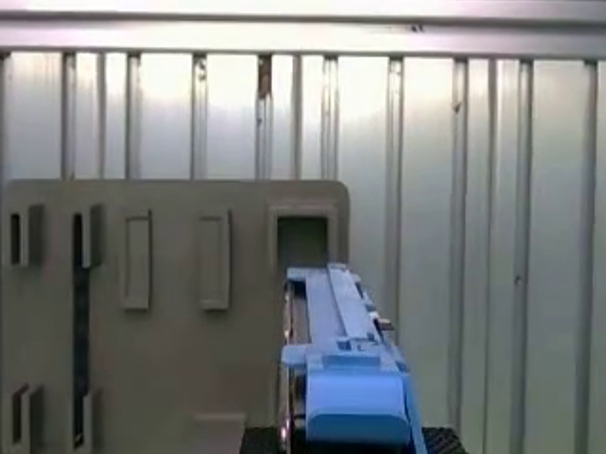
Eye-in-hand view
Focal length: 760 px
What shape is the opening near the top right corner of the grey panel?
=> The opening is roughly square.
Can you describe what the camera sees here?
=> A long, light blue plastic piece points away from the camera, rising from the bottom of the view. Behind it to the left is a flat grey panel with slots and raised tabs. A shiny, pale metallic wall with vertical ridges fills the background.
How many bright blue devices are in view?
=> There is one bright blue device.
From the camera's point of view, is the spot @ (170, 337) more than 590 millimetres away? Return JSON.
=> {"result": false}
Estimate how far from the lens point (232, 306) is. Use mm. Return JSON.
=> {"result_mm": 456}
